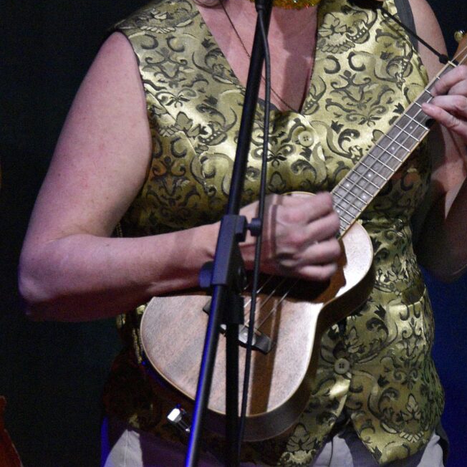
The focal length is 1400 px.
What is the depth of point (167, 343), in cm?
148.0
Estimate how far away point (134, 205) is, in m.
1.573
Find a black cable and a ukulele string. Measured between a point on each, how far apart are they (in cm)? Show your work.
Black cable: at (258, 239), depth ≈ 136.3 cm
Ukulele string: at (372, 167), depth ≈ 155.5 cm
Offset across the image ≈ 13.5 cm
Depth offset = 155.5 - 136.3 = 19.2 cm
Straight-line distance = sqrt(offset across the image^2 + depth offset^2) = sqrt(13.5^2 + 19.2^2) = 23.5 cm
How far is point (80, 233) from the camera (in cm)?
150.0
